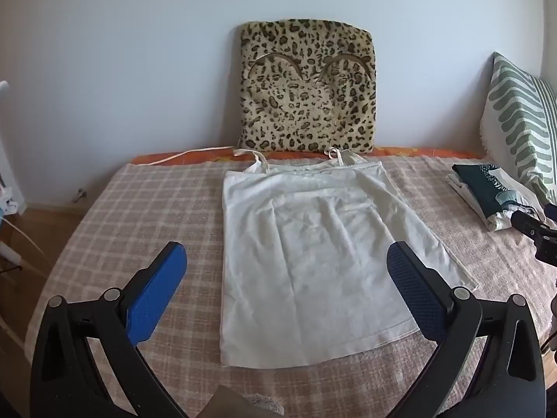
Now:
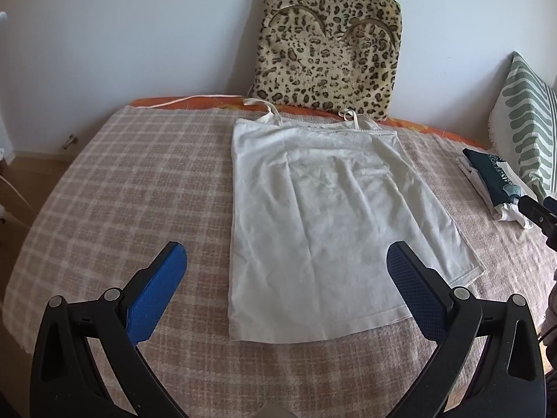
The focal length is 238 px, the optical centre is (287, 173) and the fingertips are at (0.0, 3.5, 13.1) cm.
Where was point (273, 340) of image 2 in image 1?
[258, 365]
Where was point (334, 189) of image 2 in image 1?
[317, 229]
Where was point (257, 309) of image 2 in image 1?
[244, 340]
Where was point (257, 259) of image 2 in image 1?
[244, 298]
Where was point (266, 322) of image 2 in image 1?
[251, 351]
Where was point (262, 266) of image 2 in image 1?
[249, 303]
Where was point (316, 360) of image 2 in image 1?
[298, 383]
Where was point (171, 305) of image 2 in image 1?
[173, 338]
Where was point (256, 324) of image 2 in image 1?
[242, 352]
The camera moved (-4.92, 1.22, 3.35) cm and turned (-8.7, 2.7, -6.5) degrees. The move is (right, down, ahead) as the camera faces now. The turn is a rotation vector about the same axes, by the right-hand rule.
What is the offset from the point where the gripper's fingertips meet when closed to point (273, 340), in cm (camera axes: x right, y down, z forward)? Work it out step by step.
Same point in image 1: (258, 365)
Lens distortion: too large to triangulate
Depth ≈ 18.7 cm
Right of the camera ≈ -1.3 cm
Down from the camera ≈ 15.9 cm
Offset = (right, down, depth) - fingertips = (-1.3, 15.9, 18.7) - (0.0, 3.5, 13.1) = (-1.3, 12.4, 5.6) cm
Between the fingers? no
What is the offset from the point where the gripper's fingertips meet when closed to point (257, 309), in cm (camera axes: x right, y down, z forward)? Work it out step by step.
Same point in image 1: (244, 340)
Lens distortion: too large to triangulate
Depth ≈ 21.1 cm
Right of the camera ≈ -3.0 cm
Down from the camera ≈ 13.7 cm
Offset = (right, down, depth) - fingertips = (-3.0, 13.7, 21.1) - (0.0, 3.5, 13.1) = (-3.0, 10.2, 8.0) cm
Between the fingers? no
